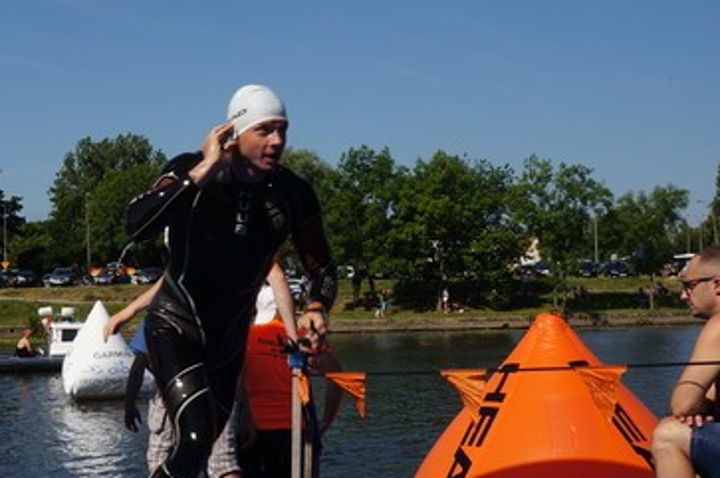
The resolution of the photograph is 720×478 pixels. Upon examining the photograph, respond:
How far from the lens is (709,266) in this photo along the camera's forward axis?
551 cm

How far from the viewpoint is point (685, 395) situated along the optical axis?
510 centimetres

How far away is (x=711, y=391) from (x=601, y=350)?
4465 centimetres

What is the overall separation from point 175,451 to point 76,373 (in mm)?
24597

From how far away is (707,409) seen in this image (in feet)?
17.6

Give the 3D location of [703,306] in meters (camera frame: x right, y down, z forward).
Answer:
(1.53, 0.30, 5.51)

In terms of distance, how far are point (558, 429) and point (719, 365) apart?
2291 mm

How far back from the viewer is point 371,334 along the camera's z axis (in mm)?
67456

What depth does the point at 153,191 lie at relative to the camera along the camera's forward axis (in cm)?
452

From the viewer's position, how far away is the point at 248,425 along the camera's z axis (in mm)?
6437

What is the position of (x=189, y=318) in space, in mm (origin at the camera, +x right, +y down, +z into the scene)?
(-684, 318, 4688)

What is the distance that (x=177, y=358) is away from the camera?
4652 mm

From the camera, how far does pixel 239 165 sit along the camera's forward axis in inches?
183

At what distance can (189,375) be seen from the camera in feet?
15.2

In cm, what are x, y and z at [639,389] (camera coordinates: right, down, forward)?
(588, 321, 2589)
